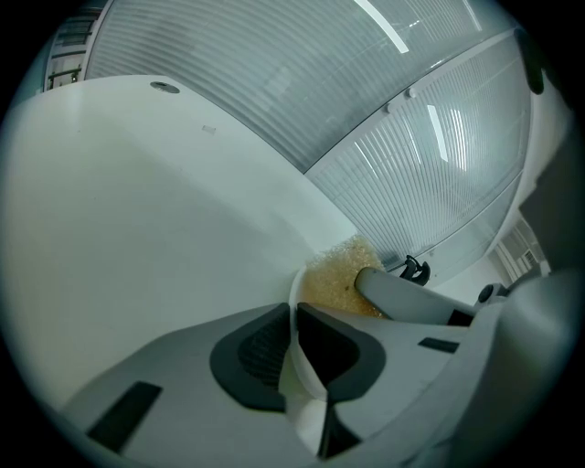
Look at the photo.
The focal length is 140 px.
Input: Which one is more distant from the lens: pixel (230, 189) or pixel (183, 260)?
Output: pixel (230, 189)
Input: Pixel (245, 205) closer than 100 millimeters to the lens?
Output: no
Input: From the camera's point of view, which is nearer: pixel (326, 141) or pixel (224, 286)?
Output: pixel (224, 286)
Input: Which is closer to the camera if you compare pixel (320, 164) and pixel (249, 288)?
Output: pixel (249, 288)
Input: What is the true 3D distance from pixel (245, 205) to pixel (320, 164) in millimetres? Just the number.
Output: 336
